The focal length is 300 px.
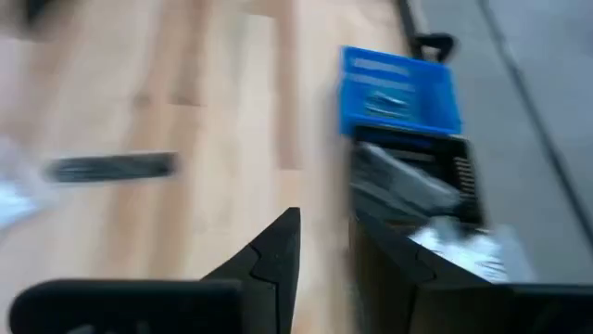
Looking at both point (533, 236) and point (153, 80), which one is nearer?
point (153, 80)

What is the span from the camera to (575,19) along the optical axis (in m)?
2.294

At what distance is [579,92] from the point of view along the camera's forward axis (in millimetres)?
1959

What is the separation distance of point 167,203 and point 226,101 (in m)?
0.150

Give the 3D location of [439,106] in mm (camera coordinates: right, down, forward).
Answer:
(195, -84, 407)

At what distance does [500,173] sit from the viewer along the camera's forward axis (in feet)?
5.119

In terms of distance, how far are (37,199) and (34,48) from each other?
0.207 meters

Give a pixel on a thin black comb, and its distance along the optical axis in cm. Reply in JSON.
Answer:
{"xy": [112, 167], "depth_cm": 32.8}

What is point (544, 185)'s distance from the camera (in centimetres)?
157.8

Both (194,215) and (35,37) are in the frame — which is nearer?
(194,215)

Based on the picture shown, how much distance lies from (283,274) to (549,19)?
3110 millimetres

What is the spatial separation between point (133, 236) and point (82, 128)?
0.144 metres

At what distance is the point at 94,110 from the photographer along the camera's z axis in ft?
1.156

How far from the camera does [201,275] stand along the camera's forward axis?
0.298m

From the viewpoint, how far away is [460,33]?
1.990 metres

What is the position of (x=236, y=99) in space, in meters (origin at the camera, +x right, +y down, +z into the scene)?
(-0.078, -0.090, 0.396)

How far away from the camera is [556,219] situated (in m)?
1.501

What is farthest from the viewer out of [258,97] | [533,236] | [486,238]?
[533,236]
